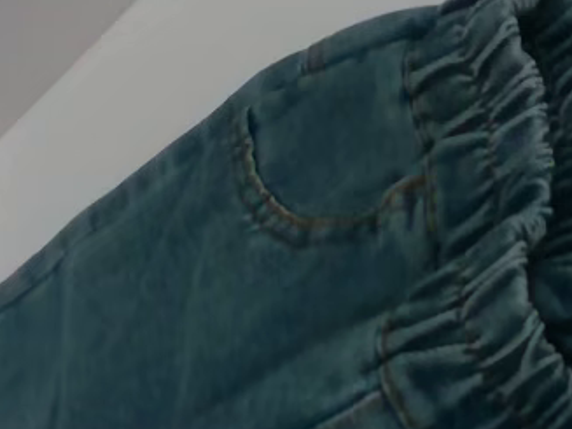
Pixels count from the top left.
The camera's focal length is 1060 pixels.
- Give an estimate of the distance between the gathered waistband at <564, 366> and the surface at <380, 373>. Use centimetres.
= 4.8
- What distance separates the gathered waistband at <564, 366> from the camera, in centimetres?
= 23.3
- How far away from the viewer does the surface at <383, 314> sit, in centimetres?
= 26.8
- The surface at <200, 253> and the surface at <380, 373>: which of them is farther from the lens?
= surface at <200, 253>
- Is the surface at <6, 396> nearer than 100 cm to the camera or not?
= Yep
